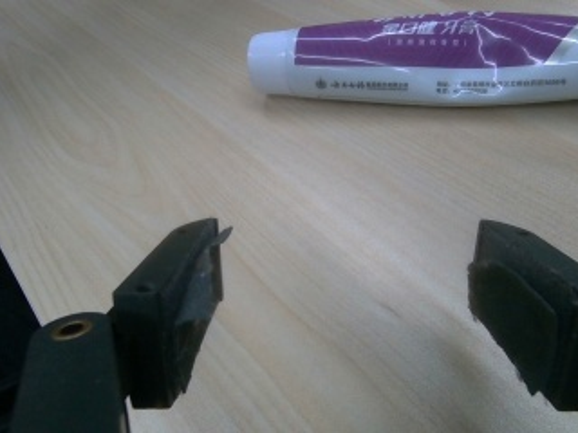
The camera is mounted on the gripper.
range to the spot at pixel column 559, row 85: 5.5 in
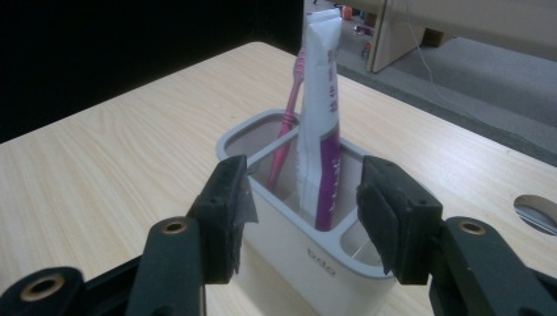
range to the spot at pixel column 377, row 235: 3.4 in
